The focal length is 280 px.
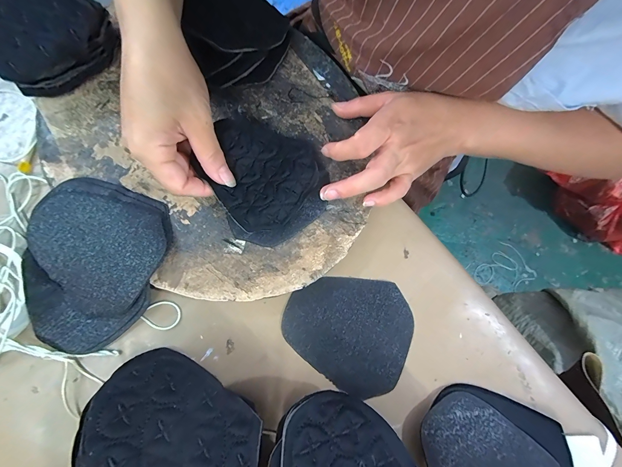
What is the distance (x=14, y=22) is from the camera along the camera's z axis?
9.56 inches

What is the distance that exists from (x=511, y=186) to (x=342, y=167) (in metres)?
1.09

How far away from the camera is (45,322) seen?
222 millimetres

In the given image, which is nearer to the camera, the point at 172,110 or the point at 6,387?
the point at 172,110

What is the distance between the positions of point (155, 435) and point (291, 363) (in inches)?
4.08

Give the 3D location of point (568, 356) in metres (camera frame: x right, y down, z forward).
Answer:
(0.510, 0.244, 0.549)

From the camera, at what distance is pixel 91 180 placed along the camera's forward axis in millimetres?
248

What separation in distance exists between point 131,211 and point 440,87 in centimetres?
28.4

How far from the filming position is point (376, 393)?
23.3 cm

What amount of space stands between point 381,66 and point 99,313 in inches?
12.63

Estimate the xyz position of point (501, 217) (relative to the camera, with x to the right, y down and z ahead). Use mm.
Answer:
(720, -61, 1048)

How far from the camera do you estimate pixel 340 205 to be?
257 millimetres

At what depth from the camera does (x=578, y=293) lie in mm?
632

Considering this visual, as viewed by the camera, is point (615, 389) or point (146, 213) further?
point (615, 389)

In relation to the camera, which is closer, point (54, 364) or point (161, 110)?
point (161, 110)

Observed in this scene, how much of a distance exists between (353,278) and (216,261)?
12.4cm

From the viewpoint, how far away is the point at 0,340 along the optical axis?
0.686ft

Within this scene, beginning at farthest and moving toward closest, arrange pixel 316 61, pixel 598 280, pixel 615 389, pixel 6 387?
1. pixel 598 280
2. pixel 615 389
3. pixel 316 61
4. pixel 6 387

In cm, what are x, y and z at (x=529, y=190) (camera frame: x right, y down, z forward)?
(81.4, -16.2, 103.3)

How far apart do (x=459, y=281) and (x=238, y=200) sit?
0.22m

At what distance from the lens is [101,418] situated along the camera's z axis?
16.6cm

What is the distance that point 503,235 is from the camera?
103.0 cm

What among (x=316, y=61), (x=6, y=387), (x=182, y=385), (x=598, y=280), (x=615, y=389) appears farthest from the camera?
(x=598, y=280)
